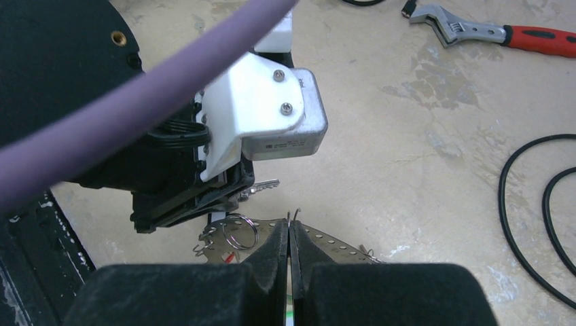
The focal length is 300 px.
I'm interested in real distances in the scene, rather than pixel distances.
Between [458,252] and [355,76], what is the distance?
229mm

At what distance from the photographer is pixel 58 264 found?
0.924 feet

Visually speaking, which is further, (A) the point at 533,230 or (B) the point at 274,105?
(A) the point at 533,230

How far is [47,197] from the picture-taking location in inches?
12.17

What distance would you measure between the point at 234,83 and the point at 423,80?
308 mm

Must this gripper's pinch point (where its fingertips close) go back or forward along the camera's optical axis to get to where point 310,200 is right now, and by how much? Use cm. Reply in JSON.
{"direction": "forward", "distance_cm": 15.8}

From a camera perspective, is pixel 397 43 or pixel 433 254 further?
pixel 397 43

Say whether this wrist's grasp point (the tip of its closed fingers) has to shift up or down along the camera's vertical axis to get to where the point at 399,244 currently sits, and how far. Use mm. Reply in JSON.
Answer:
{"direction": "down", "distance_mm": 50}

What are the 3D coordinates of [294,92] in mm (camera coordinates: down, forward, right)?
(-34, 136, 0)

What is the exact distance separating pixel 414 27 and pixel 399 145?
0.187 metres

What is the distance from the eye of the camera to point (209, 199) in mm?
186

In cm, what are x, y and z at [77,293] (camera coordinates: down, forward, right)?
(1.4, 3.2, -2.4)

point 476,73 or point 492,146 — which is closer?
point 492,146

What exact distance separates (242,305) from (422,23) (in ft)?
1.520

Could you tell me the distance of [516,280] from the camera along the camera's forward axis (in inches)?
10.79

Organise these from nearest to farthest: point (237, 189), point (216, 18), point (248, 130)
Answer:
1. point (248, 130)
2. point (237, 189)
3. point (216, 18)

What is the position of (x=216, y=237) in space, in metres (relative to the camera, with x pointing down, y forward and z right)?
(0.069, 0.291, -0.076)

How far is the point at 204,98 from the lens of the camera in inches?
6.31

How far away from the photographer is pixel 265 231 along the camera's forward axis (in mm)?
294

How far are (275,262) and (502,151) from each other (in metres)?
0.341

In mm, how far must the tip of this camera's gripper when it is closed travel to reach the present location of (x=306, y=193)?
162

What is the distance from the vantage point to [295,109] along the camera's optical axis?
13.4cm

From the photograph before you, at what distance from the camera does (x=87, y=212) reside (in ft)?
1.000

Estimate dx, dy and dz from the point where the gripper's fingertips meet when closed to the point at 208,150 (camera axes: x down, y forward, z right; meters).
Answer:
(-0.035, 0.009, -0.043)

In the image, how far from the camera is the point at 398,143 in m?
0.331

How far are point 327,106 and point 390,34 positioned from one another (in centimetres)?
14.6

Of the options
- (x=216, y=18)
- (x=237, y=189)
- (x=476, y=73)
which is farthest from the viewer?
(x=216, y=18)
